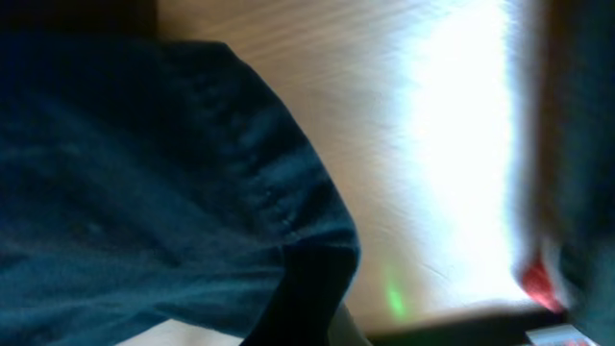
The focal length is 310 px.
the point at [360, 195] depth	13.1 centimetres
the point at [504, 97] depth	10.1 centimetres
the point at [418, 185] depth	13.1 centimetres
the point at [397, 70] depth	9.1 centimetres
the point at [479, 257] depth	18.6 centimetres
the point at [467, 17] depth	8.1 centimetres
